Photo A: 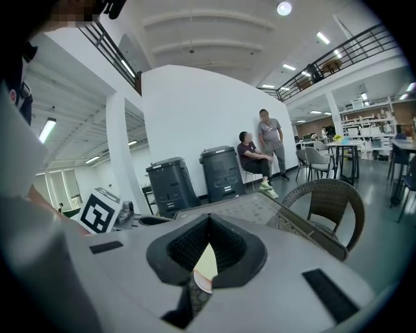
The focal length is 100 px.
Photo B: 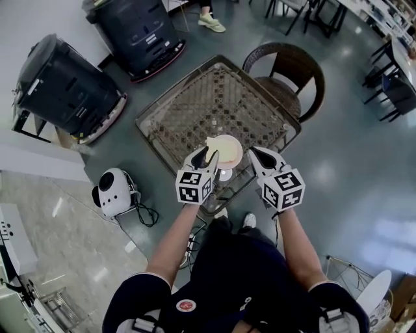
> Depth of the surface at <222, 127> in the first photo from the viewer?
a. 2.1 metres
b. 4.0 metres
a. 2.1 metres
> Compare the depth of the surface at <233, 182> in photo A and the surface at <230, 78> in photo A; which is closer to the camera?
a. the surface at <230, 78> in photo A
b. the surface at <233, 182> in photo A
b. the surface at <233, 182> in photo A
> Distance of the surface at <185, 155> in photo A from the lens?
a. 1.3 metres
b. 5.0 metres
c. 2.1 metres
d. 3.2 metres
c. 2.1 metres
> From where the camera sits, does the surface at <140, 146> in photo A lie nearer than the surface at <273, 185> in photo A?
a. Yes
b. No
b. No
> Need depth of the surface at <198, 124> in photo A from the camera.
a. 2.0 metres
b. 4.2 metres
a. 2.0 metres
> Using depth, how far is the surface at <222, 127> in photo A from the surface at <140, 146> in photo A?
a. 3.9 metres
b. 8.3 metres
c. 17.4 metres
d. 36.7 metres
a. 3.9 metres
